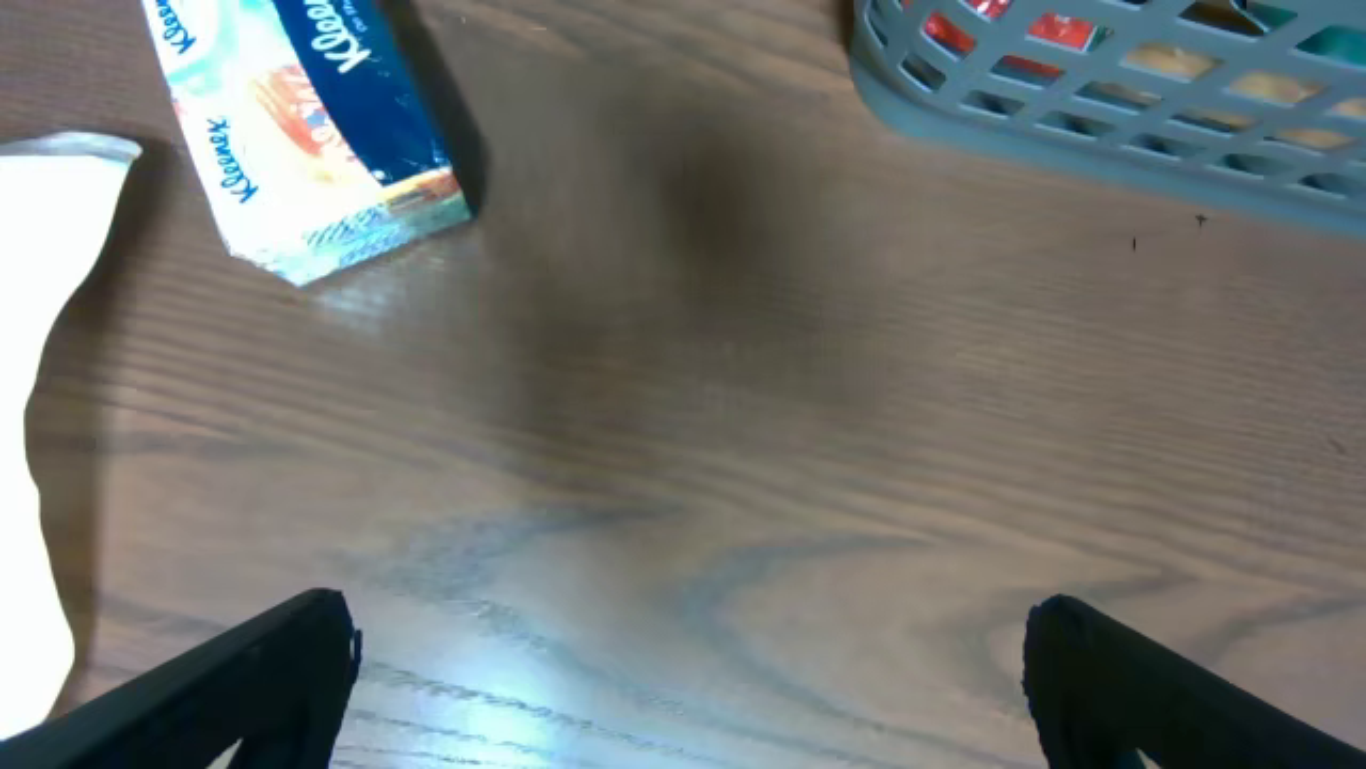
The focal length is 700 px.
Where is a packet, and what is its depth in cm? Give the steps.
Position in the image: (321, 159)
Endpoints: (192, 155), (406, 70)
Apparent size = √((406 - 192)² + (155 - 70)²) = 230 px
True size ≈ 7.2 cm
Distance = focal length × true size / apparent size = 700 × 7.2 / 230 = 21.9 cm
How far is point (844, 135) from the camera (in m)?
0.306
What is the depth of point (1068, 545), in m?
0.287
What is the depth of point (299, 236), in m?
0.224
